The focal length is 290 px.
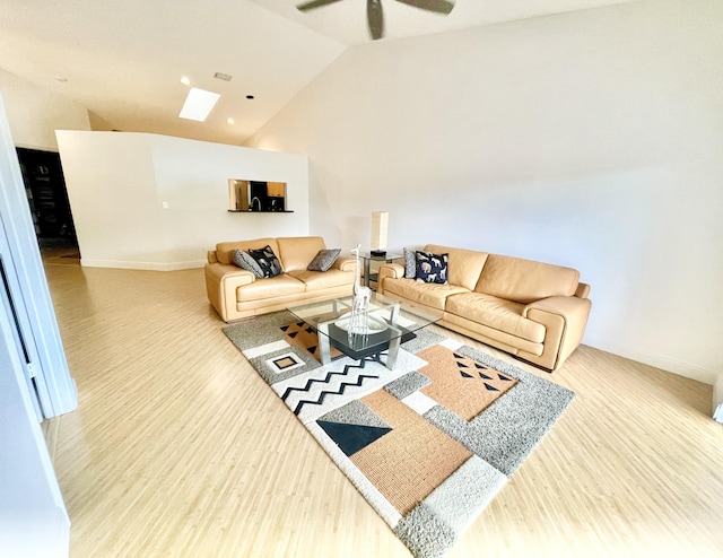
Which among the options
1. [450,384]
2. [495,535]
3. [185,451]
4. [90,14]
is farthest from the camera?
[90,14]

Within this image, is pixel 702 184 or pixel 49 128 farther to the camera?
pixel 49 128

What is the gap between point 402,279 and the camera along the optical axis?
3.48m

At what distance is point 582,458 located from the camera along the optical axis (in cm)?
157

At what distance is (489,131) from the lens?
10.6 feet

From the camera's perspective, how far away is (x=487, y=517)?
1249 millimetres

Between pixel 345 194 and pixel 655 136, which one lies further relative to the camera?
pixel 345 194

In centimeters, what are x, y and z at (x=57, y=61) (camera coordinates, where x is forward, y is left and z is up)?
(442, 465, 332)

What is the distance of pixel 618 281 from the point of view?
2.62 m

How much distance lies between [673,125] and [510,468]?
2.80 meters

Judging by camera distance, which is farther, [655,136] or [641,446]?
[655,136]

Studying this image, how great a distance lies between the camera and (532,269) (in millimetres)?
2893

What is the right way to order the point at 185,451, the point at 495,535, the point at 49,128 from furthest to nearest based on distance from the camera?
the point at 49,128, the point at 185,451, the point at 495,535

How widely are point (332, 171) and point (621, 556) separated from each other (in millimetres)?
5467

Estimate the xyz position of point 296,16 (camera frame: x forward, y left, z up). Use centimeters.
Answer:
(383, 86, 348)

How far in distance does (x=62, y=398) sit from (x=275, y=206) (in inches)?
196

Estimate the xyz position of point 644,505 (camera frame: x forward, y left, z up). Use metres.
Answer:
(1.33, -1.30, -1.04)

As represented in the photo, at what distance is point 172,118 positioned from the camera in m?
6.27

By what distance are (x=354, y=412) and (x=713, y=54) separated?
3.50 m

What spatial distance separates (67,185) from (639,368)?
8167mm

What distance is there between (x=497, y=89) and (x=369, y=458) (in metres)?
3.64

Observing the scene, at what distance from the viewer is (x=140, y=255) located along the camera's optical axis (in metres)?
5.12

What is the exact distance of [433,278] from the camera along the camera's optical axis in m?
3.36
